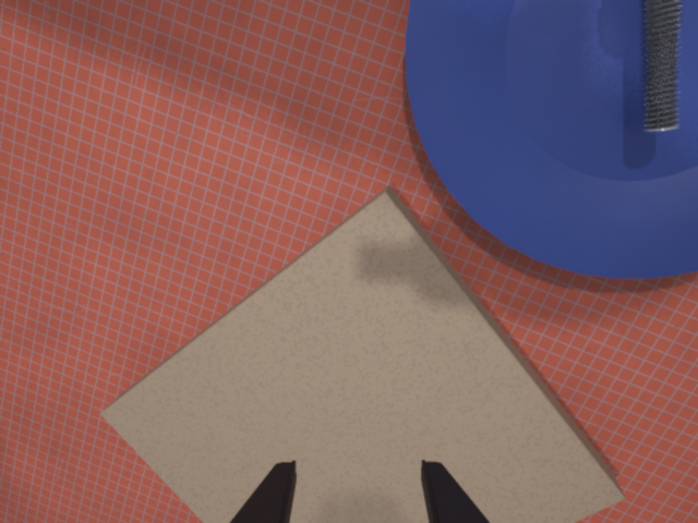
The alignment correction needed for the plate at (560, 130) in the tool frame is 110 mm to the right and 83 mm up.
To point straight at the bolt, the robot's hand shifts in its camera picture up.
Only counting the approach direction, the box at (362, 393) is forward of the fingertip plane by 176 mm.
The vertical component of point (31, 128)'s offset from the gripper axis, in the wrist image, is 84 mm up.
Distance from the claw tips to point (331, 143) is estimated at 213 mm.
The gap between the jaw tips and point (686, 64) is about 262 mm.
